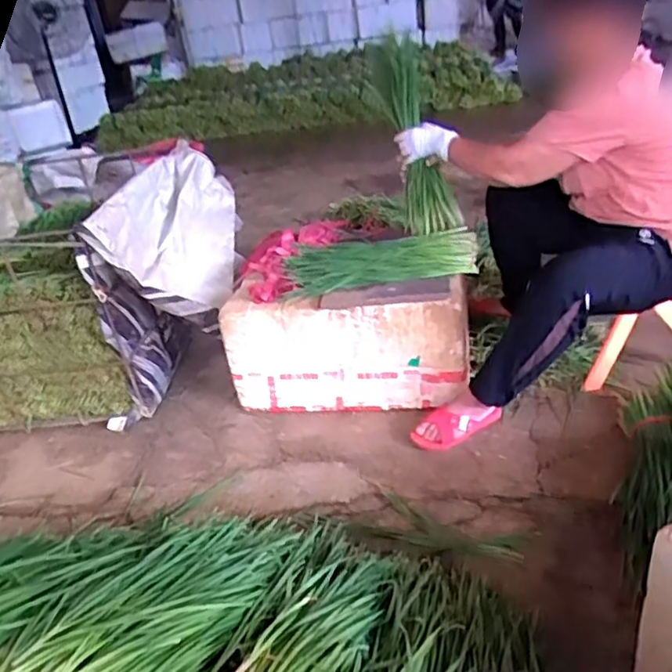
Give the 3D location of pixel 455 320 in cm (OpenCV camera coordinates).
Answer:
(26.7, -3.4, 138.7)

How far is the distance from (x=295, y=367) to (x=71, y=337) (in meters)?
0.546

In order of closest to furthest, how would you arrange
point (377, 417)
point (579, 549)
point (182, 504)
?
point (579, 549), point (182, 504), point (377, 417)

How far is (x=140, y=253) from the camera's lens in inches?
58.40

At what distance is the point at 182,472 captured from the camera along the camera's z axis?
4.785 feet

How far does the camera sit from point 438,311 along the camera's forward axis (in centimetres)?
137.1

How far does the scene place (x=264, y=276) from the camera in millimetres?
1511

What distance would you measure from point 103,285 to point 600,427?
3.748ft

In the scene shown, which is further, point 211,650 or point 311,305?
point 311,305

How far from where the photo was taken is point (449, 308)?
4.491ft

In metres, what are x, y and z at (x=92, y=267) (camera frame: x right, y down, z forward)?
(-0.536, -0.151, 1.361)

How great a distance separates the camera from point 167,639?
744 millimetres

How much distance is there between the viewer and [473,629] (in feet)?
2.927

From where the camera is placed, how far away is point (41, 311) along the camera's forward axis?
1455 mm

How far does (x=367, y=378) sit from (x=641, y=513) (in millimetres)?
668

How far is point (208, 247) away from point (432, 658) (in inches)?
48.00

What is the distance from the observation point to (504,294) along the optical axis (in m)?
1.768

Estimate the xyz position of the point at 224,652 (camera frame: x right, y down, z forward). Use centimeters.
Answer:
(-13.8, 39.0, 76.5)

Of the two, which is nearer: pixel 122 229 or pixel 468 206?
pixel 122 229

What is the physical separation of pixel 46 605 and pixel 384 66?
120.3 cm

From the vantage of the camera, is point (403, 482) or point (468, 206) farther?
point (468, 206)

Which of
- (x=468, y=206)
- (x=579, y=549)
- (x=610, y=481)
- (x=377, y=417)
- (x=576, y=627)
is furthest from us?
(x=468, y=206)

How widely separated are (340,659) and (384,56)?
1.170 m
